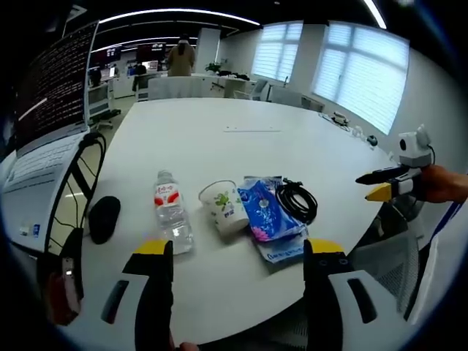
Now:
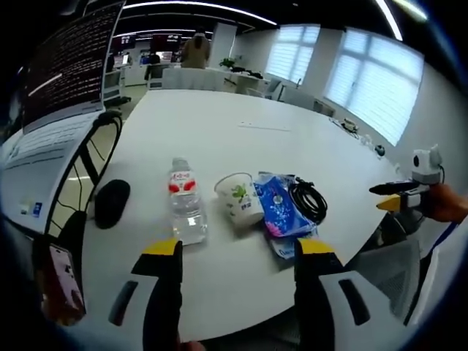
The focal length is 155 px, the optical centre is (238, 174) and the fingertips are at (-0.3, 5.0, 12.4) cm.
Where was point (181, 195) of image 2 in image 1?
[167, 207]
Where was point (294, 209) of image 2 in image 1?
[281, 212]
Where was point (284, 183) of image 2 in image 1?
[270, 185]
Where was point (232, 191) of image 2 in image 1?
[214, 199]
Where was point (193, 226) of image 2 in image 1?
[178, 236]
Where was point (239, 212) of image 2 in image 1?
[222, 220]
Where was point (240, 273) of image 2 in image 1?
[229, 279]
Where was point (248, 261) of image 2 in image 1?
[236, 267]
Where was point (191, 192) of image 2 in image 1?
[175, 203]
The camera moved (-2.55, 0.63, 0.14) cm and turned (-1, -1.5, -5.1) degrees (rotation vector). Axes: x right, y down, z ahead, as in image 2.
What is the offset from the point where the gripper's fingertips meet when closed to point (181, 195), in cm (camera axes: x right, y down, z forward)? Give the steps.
Match in image 1: (167, 207)
Lens distortion: too large to triangulate
Estimated depth ≈ 21.7 cm
Right of the camera ≈ -8.4 cm
Down from the camera ≈ 3.1 cm
From the fingertips = (right, down, depth) − fingertips = (-8.4, 3.1, 21.7) − (-0.3, 5.0, 12.4) = (-8.1, -1.9, 9.3) cm
If I closed now, would that point be between the fingertips? no
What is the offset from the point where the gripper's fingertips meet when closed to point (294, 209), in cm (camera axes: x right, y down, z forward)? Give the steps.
Match in image 1: (281, 212)
Lens distortion: too large to triangulate
Estimated depth ≈ 27.1 cm
Right of the camera ≈ 10.4 cm
Down from the camera ≈ 6.6 cm
From the fingertips = (right, down, depth) − fingertips = (10.4, 6.6, 27.1) − (-0.3, 5.0, 12.4) = (10.7, 1.6, 14.7) cm
If I closed now, would that point be between the fingertips? no
